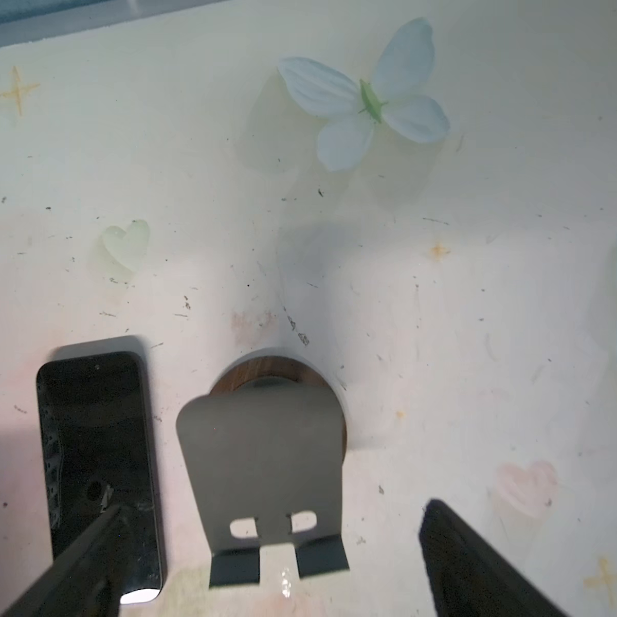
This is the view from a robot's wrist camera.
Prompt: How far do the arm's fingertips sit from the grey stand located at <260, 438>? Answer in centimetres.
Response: 5.2 centimetres

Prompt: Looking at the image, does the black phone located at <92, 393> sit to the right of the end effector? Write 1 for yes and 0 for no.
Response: 0

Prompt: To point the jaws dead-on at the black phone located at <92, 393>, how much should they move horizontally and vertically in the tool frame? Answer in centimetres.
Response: left: 11.4 centimetres and down: 5.3 centimetres

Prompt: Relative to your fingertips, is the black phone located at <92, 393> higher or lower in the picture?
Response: higher

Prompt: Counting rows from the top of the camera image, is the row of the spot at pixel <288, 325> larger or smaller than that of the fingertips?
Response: smaller

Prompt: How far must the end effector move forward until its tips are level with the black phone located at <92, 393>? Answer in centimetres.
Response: 12.3 centimetres

